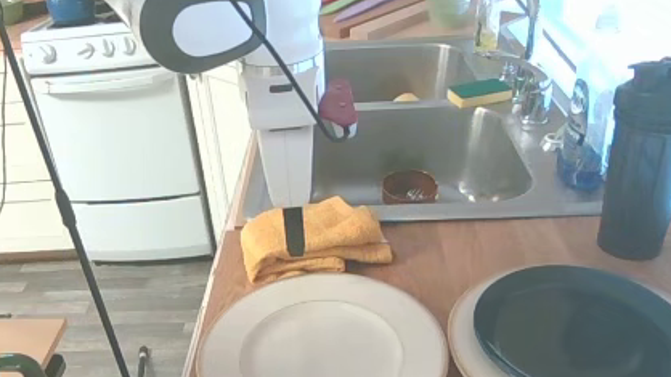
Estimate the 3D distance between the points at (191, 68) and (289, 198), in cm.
15.1
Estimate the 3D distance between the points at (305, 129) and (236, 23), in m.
0.114
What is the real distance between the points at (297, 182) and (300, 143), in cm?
3.7
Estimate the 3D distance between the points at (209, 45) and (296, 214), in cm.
20.5
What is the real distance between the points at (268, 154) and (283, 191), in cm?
3.9
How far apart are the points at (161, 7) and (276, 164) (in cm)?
17.0
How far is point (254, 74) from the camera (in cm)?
59.2
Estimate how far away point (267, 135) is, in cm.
57.6
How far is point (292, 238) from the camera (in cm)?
68.0
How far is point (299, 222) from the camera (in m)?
0.663
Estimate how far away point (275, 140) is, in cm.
57.3
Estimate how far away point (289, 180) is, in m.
0.584
